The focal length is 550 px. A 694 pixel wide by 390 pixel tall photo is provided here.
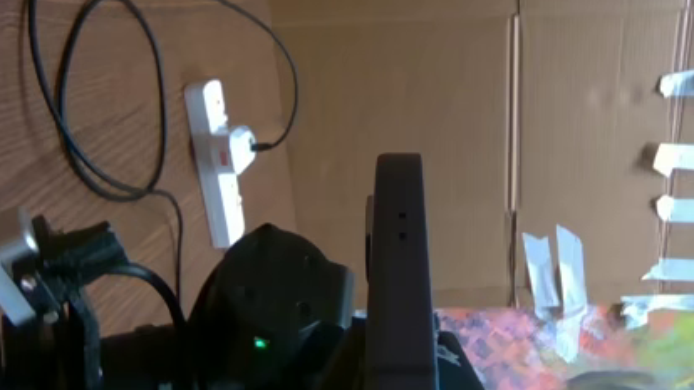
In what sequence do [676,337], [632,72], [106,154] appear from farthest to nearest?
[676,337], [632,72], [106,154]

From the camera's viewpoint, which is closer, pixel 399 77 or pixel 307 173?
pixel 399 77

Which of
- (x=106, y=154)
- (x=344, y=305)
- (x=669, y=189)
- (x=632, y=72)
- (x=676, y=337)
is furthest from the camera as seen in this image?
(x=676, y=337)

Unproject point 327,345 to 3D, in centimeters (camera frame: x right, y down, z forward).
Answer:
(-0.9, 7.6, 28.4)

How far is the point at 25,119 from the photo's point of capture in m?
0.40

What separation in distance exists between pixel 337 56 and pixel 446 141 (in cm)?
26.2

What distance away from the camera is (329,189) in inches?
43.43

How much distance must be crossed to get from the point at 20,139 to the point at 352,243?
79.8 cm

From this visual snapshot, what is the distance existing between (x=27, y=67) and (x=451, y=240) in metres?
0.86

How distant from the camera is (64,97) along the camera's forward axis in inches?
17.12

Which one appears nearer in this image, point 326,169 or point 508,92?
point 508,92

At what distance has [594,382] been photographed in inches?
47.33

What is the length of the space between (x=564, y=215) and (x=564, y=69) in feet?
0.97

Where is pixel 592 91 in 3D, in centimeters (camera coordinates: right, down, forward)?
(46.0, -19.4, 96.7)

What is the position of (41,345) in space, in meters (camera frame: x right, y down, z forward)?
(-0.137, 0.067, 0.265)

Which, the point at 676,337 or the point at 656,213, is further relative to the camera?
the point at 676,337

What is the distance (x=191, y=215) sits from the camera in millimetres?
653

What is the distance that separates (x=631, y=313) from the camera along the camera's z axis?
1127 millimetres

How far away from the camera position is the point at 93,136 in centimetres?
47.0

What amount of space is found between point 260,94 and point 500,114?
0.44 meters

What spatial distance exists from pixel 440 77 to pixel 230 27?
1.314ft

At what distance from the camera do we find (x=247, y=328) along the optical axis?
0.26m

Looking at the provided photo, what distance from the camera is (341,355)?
8.1 centimetres
